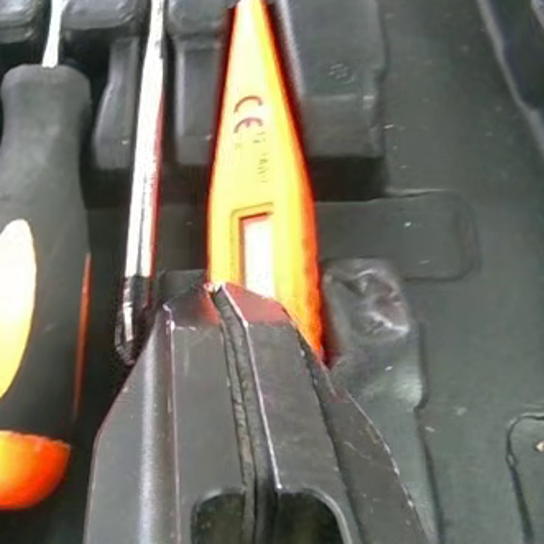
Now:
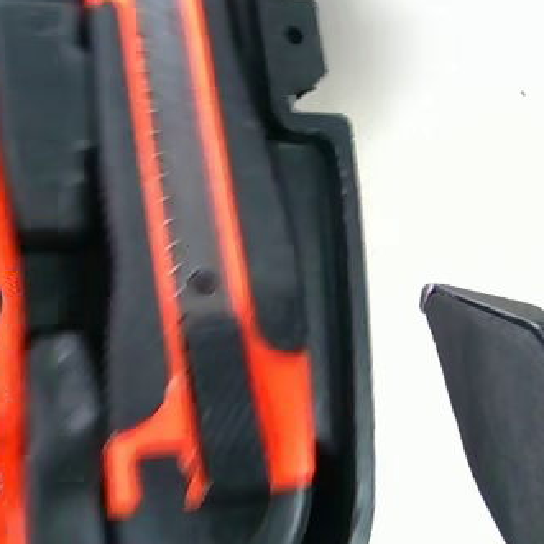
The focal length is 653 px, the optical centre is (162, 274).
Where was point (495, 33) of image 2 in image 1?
out of view
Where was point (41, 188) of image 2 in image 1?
[332, 107]
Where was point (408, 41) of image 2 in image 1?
out of view
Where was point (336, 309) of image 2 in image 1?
out of view
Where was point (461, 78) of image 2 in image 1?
out of view
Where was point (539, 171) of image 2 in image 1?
out of view
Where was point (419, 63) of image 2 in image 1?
out of view
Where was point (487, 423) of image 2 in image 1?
on the gripper
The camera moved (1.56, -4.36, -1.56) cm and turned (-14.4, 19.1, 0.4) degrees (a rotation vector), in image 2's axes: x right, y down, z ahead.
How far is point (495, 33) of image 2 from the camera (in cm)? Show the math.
Same point in image 1: out of view, so can't triangulate
Estimated depth ≈ 18.5 cm
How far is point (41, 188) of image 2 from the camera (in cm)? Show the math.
Same point in image 1: (332, 107)
Lens distortion: small
Without the rotation = (332, 107) rotated by (14.4, -19.1, -0.4) degrees = (113, -77)
Parallax in y = -77 - 188 = -265 px
Pixels from centre = -77 - 274 = -351 px
Depth = (focal length · move down - pixels from centre · move ahead) / parallax = (653 · (-4.36) - (-351) · (-1.56)) / (-265) = (-2847.08 - 547.56) / (-265) = -3394.64 / (-265) = 12.8 cm
